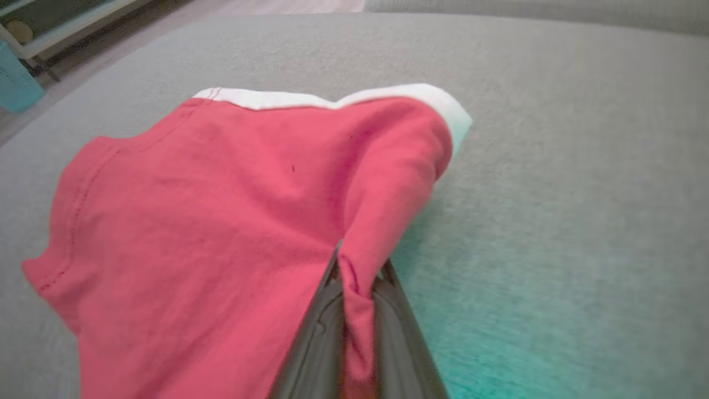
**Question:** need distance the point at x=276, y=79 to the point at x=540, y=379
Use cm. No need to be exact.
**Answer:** roughly 25 cm

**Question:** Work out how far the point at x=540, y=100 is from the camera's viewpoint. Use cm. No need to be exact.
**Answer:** roughly 18 cm

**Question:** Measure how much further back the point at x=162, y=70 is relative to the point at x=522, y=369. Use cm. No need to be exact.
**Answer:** roughly 20 cm

